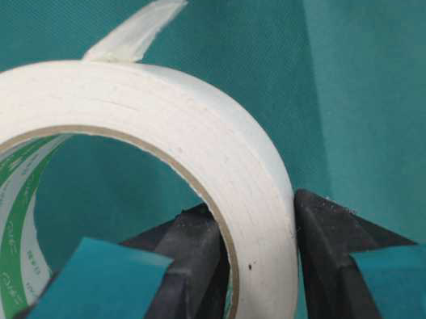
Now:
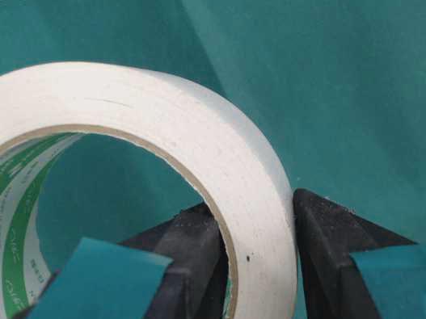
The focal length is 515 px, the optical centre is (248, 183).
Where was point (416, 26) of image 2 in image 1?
out of view
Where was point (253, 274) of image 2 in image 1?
moved
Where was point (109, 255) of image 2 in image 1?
on the gripper
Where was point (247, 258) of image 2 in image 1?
moved
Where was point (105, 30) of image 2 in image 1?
[272, 85]
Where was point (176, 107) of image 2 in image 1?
moved
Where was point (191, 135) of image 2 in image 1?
moved
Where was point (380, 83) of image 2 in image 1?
out of view
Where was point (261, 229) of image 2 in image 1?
moved
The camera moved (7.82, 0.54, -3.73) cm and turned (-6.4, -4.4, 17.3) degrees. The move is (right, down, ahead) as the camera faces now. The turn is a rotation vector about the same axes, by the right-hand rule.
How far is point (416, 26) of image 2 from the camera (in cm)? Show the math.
Match in image 1: out of view, so can't triangulate
Estimated depth ≈ 23.8 cm
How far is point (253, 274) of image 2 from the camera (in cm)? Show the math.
Match in image 1: it moved, so can't triangulate
Estimated depth ≈ 12.4 cm
